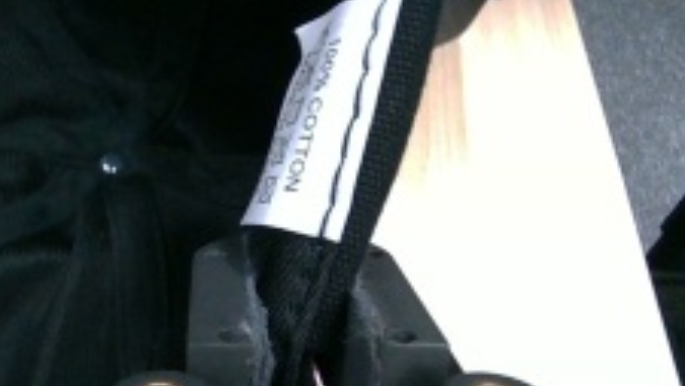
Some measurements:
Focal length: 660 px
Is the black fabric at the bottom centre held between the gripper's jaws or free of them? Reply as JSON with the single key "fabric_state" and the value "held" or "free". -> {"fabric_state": "held"}
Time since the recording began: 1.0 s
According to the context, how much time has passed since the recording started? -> 1.0 s has passed since the recording started.
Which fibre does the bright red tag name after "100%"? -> The tag is white rather than bright red, and it says 100% cotton.
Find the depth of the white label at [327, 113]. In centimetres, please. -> Estimated at 9.3 cm.
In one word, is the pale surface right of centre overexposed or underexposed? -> Overexposed
